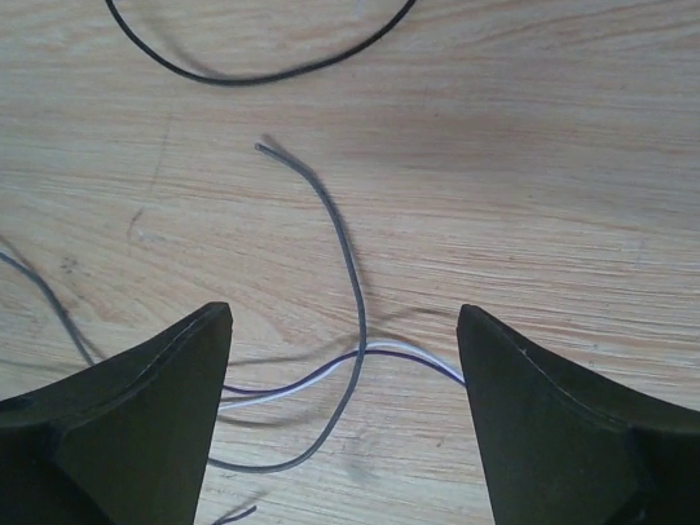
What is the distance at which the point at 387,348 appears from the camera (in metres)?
0.211

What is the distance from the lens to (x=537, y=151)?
0.611 feet

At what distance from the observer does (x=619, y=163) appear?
0.593 feet

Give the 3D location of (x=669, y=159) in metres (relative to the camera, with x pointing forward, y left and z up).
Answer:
(0.177, -0.113, 0.036)

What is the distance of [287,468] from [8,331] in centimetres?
15.6

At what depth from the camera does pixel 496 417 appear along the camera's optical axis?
0.372ft

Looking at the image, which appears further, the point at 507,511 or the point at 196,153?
the point at 196,153

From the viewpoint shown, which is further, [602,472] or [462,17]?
[462,17]

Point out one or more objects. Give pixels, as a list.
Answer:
- grey strand (347, 252)

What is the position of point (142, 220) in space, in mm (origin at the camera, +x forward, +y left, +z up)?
(227, 94, 19)

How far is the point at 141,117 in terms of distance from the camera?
0.717ft

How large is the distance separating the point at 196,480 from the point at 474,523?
14.5 centimetres

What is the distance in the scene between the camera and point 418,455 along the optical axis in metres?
0.216

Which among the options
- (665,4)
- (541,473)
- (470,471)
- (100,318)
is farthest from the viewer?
(100,318)

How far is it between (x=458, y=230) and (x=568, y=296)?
49 millimetres

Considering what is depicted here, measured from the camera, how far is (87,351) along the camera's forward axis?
9.63 inches

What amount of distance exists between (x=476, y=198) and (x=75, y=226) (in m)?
0.181

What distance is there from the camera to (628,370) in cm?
19.2
